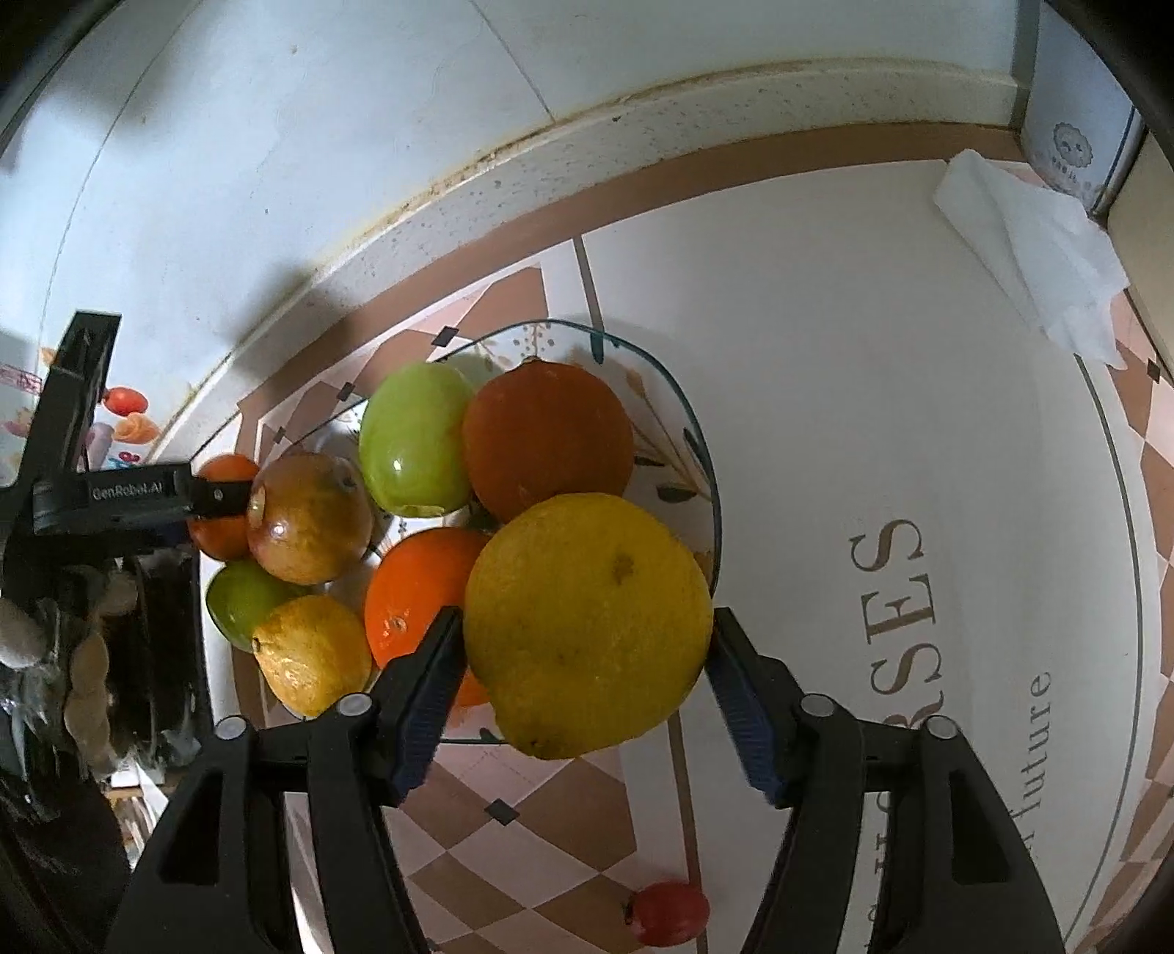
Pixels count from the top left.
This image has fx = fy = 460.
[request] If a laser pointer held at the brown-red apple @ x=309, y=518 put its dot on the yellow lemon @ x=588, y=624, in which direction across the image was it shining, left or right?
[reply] Right
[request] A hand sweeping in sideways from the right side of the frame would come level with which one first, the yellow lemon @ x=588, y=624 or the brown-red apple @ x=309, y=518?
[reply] The yellow lemon
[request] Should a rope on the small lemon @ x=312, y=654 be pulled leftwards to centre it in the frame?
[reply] No
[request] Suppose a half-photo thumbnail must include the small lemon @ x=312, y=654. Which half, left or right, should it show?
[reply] Left
